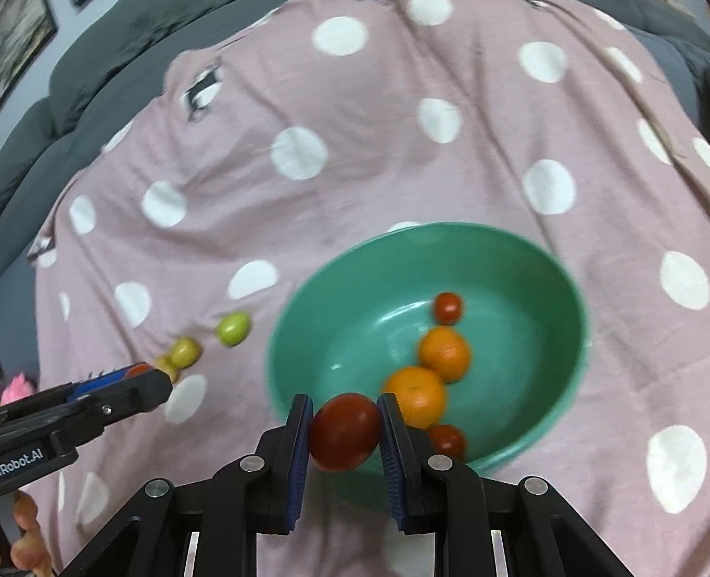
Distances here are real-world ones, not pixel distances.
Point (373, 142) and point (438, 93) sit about 12.6 cm from each other.
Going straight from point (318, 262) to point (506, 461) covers 34.4 cm.
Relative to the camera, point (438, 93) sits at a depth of 38.1 cm.
